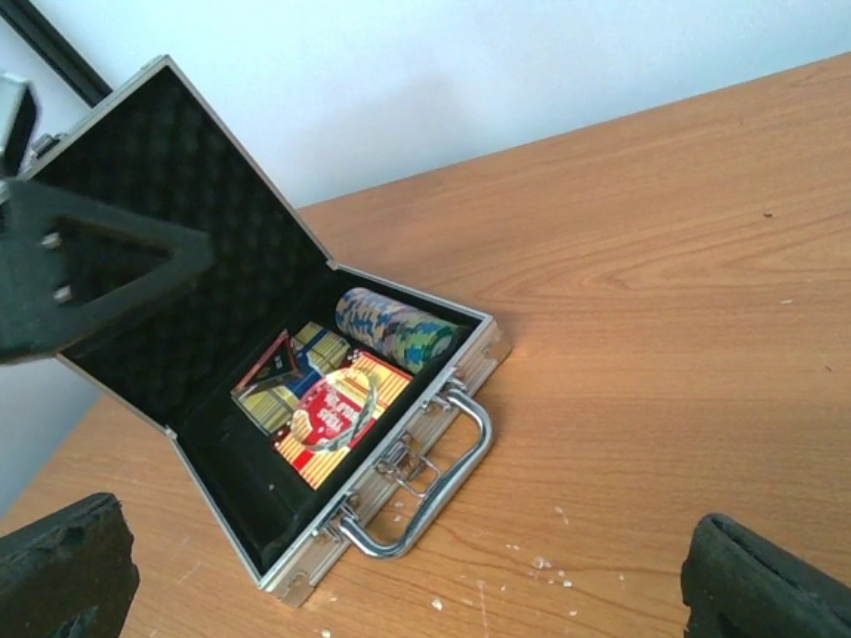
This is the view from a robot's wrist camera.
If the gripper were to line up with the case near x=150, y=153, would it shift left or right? left
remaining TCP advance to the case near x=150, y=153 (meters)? 0.352 m
